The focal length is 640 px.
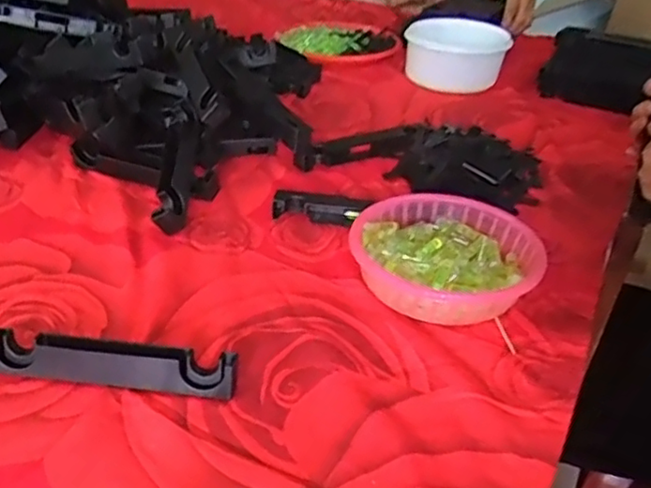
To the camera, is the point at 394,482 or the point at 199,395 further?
the point at 199,395

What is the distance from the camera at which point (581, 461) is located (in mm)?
667

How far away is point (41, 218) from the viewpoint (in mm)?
677

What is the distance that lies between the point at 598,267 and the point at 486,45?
47.7cm

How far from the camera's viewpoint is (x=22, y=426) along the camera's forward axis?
17.28 inches

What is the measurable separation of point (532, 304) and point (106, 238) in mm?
421

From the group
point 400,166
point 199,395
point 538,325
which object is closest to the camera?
point 199,395

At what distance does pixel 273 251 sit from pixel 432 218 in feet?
0.547

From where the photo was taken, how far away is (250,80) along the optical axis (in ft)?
3.010

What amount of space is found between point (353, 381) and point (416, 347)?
2.81 inches

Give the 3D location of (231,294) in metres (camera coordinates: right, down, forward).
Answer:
(-0.088, 0.047, 0.592)

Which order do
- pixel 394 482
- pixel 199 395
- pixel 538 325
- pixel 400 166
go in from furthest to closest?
pixel 400 166 > pixel 538 325 > pixel 199 395 > pixel 394 482

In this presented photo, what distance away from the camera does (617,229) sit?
2.481 ft

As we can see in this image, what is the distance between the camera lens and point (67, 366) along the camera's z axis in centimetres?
47.5

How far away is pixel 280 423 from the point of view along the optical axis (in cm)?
46.9

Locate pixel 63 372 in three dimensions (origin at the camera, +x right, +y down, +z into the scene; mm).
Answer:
(-204, 99, 476)

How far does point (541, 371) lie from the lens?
536mm

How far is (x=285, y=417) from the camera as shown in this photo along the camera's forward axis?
47.4 centimetres

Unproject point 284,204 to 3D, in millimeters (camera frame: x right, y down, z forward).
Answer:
(-46, -43, 707)

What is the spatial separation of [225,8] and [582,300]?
1.051m

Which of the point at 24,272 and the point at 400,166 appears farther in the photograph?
the point at 400,166

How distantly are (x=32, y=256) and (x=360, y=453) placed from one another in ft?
1.262
